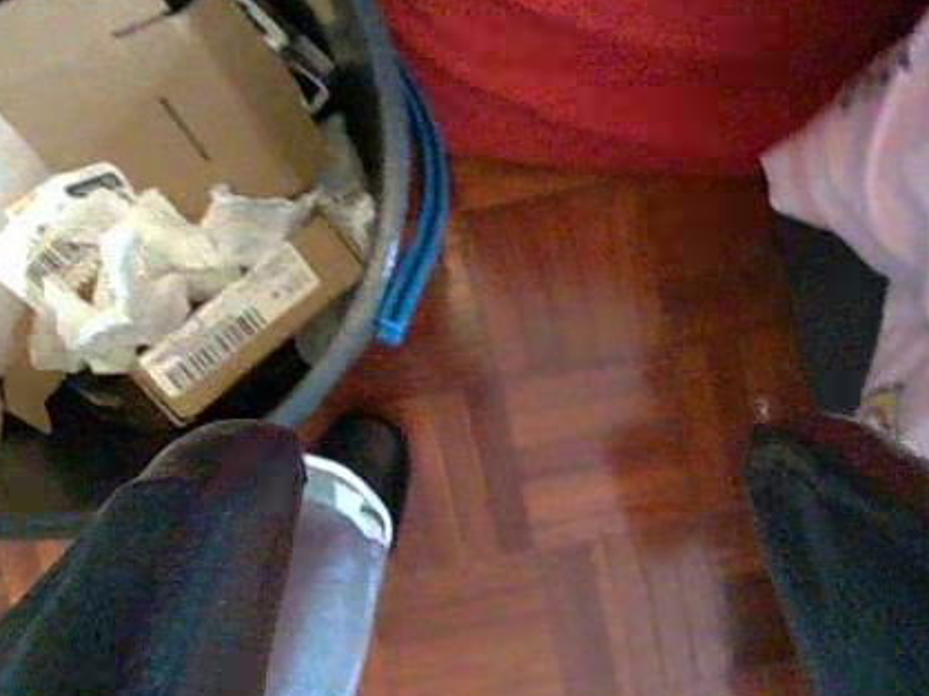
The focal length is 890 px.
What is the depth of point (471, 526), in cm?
64.1
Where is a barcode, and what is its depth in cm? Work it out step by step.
Location: (236, 329)
Edges: (172, 382), (258, 310)
Span in the image = sqrt((258 - 172)^2 + (382 - 310)^2) = 112 px
True span: about 5.6 cm
Distance from the camera = focal length * true span / span in the image = 890 * 5.6 / 112 = 44.5 cm
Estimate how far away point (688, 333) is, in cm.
63.4
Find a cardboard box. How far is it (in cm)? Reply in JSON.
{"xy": [69, 74], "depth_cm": 43.2}
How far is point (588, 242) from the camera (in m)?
0.621
